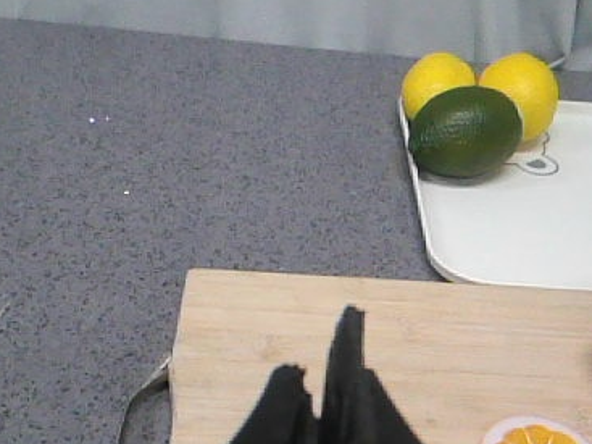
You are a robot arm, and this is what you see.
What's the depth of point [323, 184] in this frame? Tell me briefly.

Approximately 0.561 m.

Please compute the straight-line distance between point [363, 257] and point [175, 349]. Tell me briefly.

They're about 0.149 m apart.

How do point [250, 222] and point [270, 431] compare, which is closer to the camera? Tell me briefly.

That would be point [270, 431].

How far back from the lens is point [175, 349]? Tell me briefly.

That's 0.394 m.

